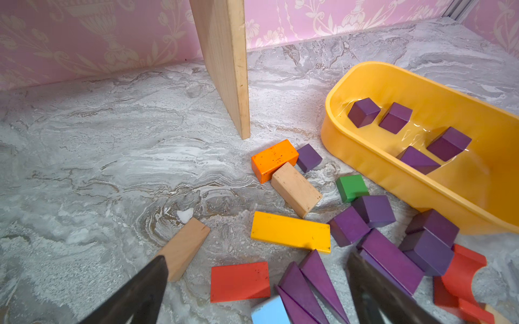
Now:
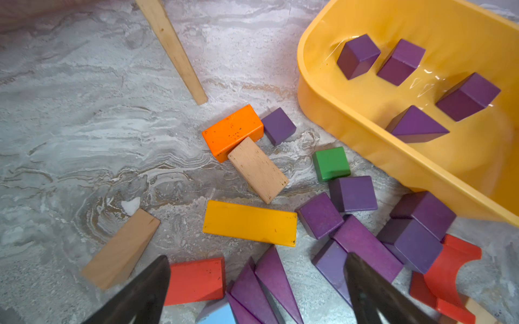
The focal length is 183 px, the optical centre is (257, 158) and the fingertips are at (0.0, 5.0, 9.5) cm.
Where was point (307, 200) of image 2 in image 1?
[335, 216]
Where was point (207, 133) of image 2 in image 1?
[256, 157]
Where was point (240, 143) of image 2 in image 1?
[281, 166]
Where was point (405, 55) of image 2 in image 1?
[398, 112]
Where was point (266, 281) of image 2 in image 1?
[311, 277]
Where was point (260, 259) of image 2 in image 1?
[301, 263]
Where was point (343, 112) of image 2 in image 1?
[362, 144]
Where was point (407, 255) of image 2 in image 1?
[425, 258]
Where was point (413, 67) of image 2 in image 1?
[405, 121]
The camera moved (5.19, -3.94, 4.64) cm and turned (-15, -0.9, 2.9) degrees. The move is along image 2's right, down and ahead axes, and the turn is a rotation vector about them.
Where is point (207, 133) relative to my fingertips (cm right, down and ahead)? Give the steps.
Match in image 1: (256, 157)
Lens distortion: small
Without the rotation = (256, 157) rotated by (15, 0.9, -2.9) degrees = (258, 108)
Disparity in x = 258 - 207 = 51 px
Pixels from centre = 258 - 257 = 1 px
Depth = (focal length × move right - pixels from centre × move ahead) / disparity = (183 × 5.19 - 1 × 4.64) / 51 = (949.77 - 4.64) / 51 = 945.13 / 51 = 18.5 cm
Right of the camera = (x - centre x) × depth / focal length = (207 - 257) × 18.5 / 183 = -5.1 cm
Down from the camera = (y - centre y) × depth / focal length = (133 - 158) × 18.5 / 183 = -2.5 cm
Offset = (right, down, depth) - fingertips = (-5.1, -2.5, 18.5) - (0.0, 5.0, 9.5) = (-5.1, -7.5, 9.0) cm
Would the fingertips close on that exact spot? no
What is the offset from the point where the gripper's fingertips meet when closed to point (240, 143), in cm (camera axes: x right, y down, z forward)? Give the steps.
Match in image 1: (281, 166)
Lens distortion: small
Without the rotation = (281, 166) rotated by (15, 0.9, -2.9) degrees = (284, 116)
Disparity in x = 284 - 240 = 44 px
Pixels from centre = 284 - 257 = 27 px
Depth = (focal length × move right - pixels from centre × move ahead) / disparity = (183 × 5.19 - 27 × 4.64) / 44 = (949.77 - 125.28) / 44 = 824.49 / 44 = 18.7 cm
Right of the camera = (x - centre x) × depth / focal length = (240 - 257) × 18.7 / 183 = -1.7 cm
Down from the camera = (y - centre y) × depth / focal length = (143 - 158) × 18.7 / 183 = -1.5 cm
Offset = (right, down, depth) - fingertips = (-1.7, -1.5, 18.7) - (0.0, 5.0, 9.5) = (-1.7, -6.5, 9.2) cm
Would the fingertips close on that exact spot? no
